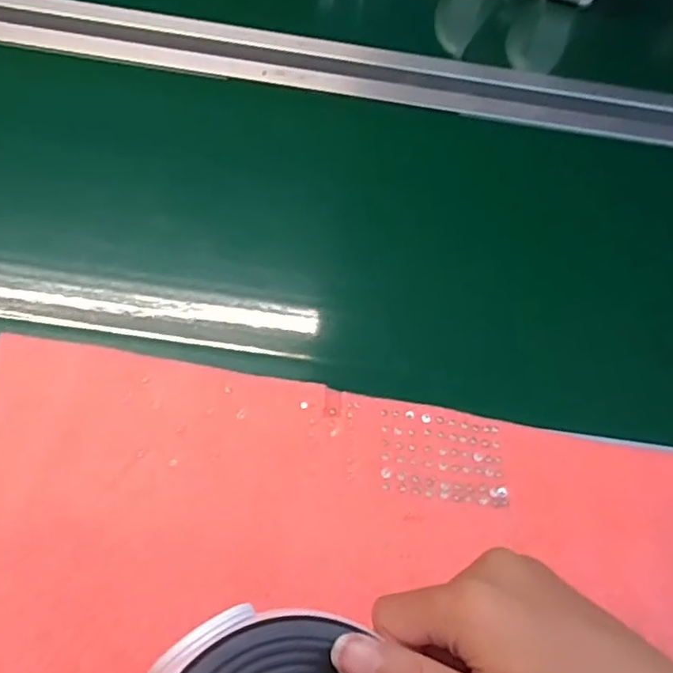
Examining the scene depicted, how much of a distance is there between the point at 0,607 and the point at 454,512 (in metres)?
0.247

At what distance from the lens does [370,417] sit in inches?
15.94

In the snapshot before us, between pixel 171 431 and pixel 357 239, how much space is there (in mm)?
612

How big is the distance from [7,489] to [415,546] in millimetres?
230

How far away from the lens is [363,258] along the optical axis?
3.112ft

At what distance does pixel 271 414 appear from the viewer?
0.391 m

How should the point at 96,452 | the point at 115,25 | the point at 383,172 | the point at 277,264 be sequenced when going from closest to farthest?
the point at 96,452 < the point at 115,25 < the point at 383,172 < the point at 277,264

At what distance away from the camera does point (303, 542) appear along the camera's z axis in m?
0.346

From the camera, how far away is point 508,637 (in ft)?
0.681

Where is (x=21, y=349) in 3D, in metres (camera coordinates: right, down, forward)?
(-0.203, 0.008, 0.392)

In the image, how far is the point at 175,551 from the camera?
1.102ft

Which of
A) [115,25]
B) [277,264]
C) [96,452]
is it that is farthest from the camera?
[277,264]

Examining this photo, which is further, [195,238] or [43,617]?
[195,238]

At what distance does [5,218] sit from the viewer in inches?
30.59

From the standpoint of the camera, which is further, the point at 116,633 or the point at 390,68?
the point at 390,68

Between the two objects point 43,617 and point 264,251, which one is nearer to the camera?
point 43,617

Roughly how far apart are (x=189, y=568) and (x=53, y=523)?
0.258 ft

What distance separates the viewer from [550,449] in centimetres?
40.8

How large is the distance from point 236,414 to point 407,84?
0.527m

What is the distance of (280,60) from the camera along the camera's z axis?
2.491 ft

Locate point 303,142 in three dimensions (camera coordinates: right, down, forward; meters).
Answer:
(-0.051, -0.293, 0.920)

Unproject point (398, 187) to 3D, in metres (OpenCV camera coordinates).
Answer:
(0.087, -0.212, 0.872)
